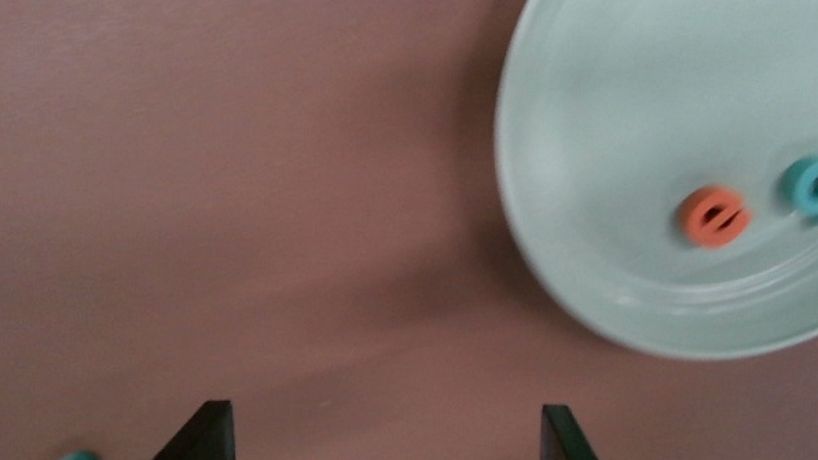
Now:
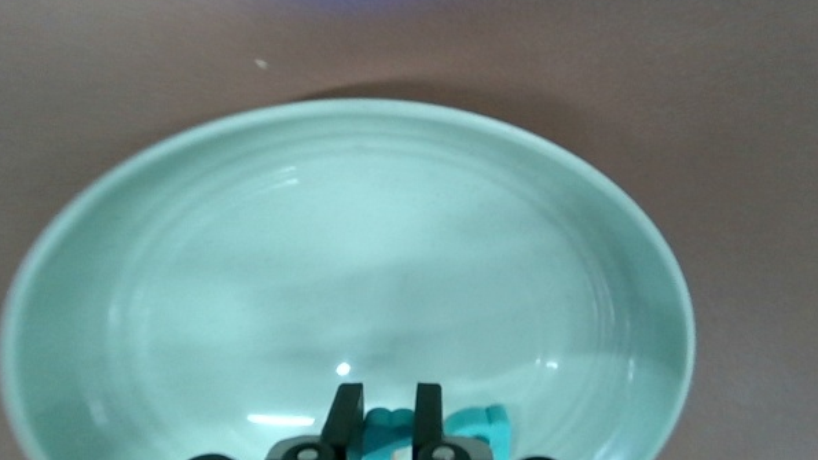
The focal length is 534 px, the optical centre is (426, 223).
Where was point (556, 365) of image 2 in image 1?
out of view
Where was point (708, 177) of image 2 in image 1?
out of view
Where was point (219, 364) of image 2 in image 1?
[609, 120]
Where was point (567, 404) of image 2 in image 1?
out of view
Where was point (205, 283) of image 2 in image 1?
[613, 31]
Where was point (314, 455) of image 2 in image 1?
on the gripper
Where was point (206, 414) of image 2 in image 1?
[591, 177]
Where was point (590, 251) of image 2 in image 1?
out of view
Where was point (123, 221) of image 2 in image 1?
out of view
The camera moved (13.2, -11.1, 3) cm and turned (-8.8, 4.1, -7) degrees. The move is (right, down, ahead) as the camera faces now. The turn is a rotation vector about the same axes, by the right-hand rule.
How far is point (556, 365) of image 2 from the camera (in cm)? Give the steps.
Match in image 1: out of view, so can't triangulate
Depth by eye ~ 18.5 cm
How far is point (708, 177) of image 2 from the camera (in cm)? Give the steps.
Match in image 1: out of view, so can't triangulate
Depth by eye ~ 15.9 cm
